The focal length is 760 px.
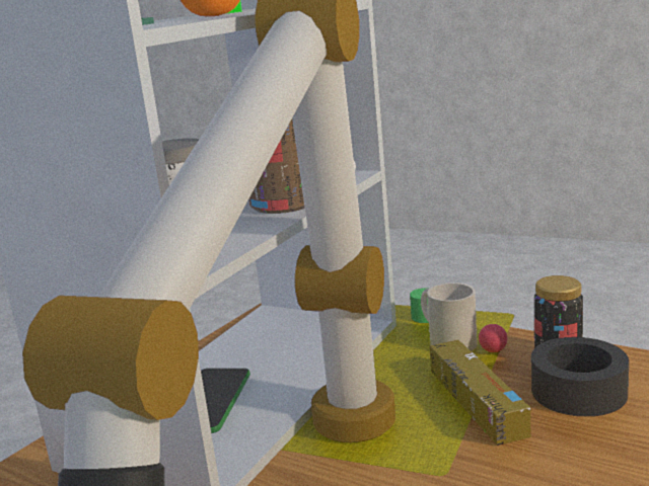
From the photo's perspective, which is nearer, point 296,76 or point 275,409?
point 296,76

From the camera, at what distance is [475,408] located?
89.6 centimetres

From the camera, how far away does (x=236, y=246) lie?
0.822 m

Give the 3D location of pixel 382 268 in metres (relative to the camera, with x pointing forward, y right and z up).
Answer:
(0.885, 0.068, -0.030)

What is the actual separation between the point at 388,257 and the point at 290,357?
0.209 metres

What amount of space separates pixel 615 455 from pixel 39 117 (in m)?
0.683

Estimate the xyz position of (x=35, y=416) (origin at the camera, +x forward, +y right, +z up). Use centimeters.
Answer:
(244.4, -92.8, -55.9)

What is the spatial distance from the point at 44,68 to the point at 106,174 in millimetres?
110

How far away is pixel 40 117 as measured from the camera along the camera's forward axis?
710mm

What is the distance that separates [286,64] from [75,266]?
29.2cm

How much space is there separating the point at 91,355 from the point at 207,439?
12.70 inches

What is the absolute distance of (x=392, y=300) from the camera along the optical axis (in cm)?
115.6

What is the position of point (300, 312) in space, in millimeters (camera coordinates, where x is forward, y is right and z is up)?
(1227, -38, -112)

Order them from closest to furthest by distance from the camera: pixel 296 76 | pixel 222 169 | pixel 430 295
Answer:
pixel 222 169
pixel 296 76
pixel 430 295

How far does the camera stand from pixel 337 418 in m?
0.878

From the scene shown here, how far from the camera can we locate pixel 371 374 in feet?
2.930

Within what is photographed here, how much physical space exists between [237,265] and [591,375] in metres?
0.434

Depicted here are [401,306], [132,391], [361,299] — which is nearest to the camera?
[132,391]

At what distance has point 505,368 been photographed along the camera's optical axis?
3.341 feet

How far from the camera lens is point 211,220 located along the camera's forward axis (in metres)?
0.557

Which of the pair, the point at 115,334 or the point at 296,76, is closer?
the point at 115,334

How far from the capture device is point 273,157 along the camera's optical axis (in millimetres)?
899
